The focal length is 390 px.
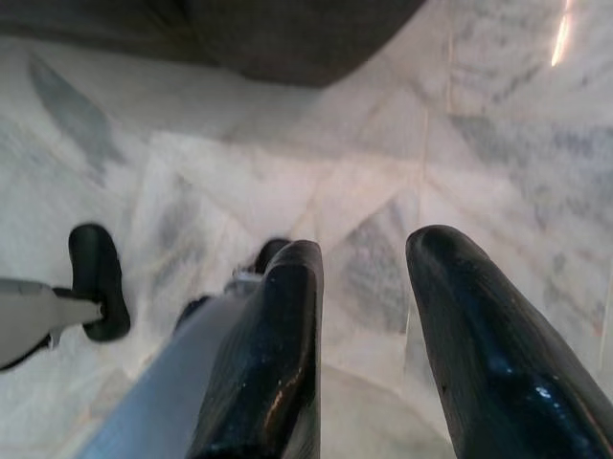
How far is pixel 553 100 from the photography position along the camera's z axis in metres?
0.62

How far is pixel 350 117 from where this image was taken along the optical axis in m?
0.62

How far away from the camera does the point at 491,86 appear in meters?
0.62

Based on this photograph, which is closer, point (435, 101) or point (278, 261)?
point (278, 261)

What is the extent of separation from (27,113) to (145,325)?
0.39 m

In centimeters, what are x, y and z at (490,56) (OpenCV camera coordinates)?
(29.8, -26.7, 61.4)

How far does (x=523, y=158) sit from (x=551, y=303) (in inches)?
9.75

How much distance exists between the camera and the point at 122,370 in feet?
2.07

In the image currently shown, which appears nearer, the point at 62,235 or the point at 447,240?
the point at 447,240

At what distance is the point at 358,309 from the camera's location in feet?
2.07

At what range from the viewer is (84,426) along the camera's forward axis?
63.5cm

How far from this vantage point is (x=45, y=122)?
24.29 inches

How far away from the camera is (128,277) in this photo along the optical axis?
62.7 centimetres

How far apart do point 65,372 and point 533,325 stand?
752 millimetres

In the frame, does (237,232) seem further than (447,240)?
Yes

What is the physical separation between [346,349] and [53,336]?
1.378 ft

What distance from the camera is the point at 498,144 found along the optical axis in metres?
0.62

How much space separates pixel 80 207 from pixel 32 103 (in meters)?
0.18

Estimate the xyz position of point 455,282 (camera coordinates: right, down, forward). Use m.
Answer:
(0.028, 0.011, 0.071)

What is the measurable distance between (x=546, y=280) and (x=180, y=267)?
606 millimetres

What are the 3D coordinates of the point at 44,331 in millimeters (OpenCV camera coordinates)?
(-313, 131, 456)
